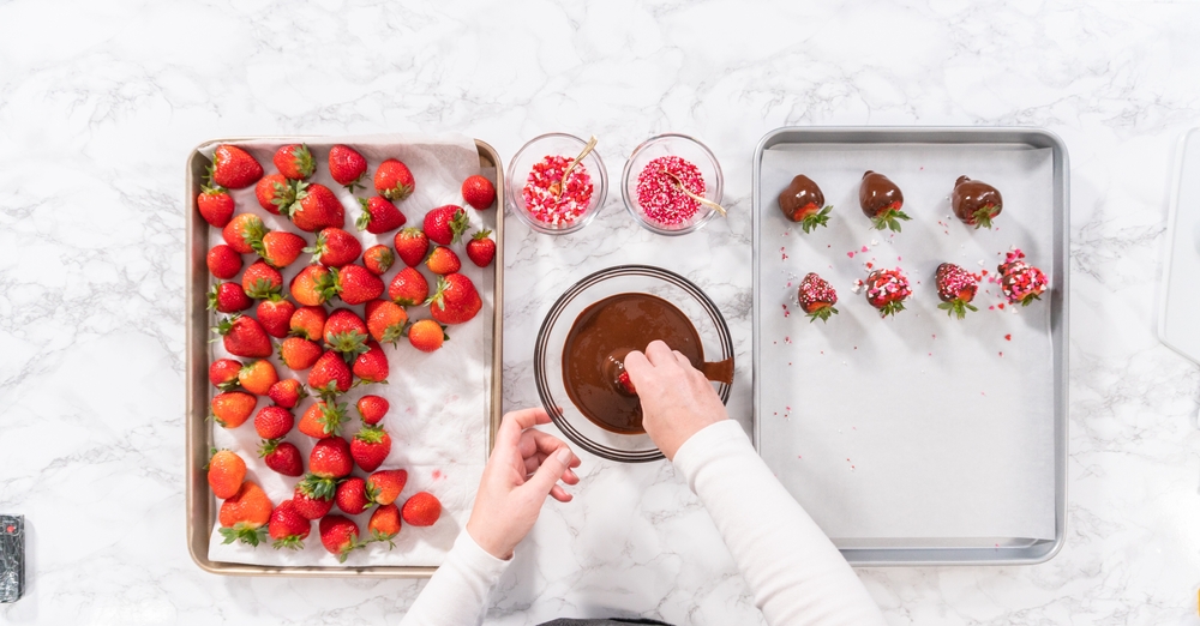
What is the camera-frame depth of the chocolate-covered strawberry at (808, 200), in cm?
95.0
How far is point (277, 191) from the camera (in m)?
0.950
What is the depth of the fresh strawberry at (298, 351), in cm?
95.8
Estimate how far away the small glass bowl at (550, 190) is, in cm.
100.2
